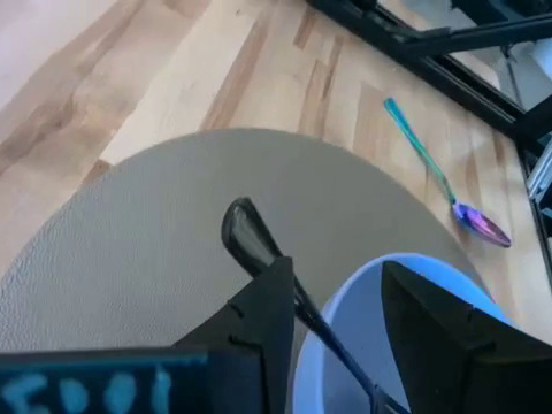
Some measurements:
Which way should a wrist camera swing, right or left, to re-center its view from the spoon at [443, 183] to the utensil at [246, 235]?
left
To widen the gap between the spoon at [443, 183] and the utensil at [246, 235] by nudging only the utensil at [246, 235], which side of the utensil at [246, 235] do you touch, right or left, in the camera's view?
right
